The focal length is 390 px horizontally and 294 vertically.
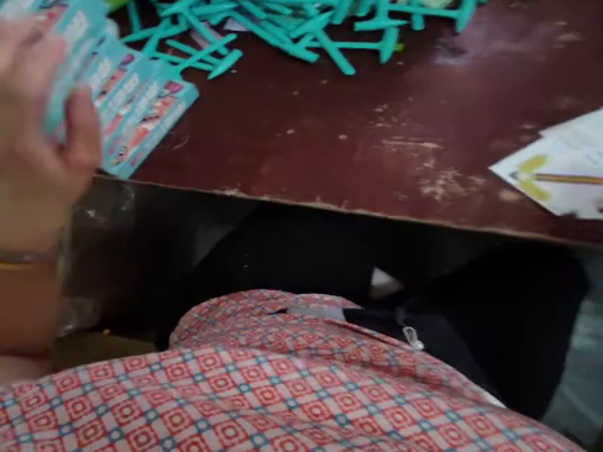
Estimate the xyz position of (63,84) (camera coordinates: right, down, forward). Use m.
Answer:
(-0.222, -0.176, 0.317)

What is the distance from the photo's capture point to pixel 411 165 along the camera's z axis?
0.480 metres

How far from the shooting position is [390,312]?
0.429 metres

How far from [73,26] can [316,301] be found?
413 millimetres

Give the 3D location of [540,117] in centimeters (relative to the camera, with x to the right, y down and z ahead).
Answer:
(26.1, -16.6, 49.0)

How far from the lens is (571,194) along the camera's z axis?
0.478 metres

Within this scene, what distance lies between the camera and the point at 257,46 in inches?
19.47

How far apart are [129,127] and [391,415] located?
0.426 m

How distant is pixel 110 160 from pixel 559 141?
1.665 ft

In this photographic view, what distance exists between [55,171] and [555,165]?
1.632ft

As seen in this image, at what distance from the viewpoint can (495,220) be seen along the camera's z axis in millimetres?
478

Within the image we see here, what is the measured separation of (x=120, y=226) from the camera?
2.463 feet

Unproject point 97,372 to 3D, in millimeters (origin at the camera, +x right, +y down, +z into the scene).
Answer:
(-111, 104, 206)

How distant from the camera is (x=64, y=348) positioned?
0.632 m

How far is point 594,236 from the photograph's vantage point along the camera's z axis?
49.2 centimetres

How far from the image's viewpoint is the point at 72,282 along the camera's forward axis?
63.2 centimetres

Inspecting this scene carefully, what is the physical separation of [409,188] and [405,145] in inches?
2.68

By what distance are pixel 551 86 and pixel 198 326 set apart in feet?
1.741
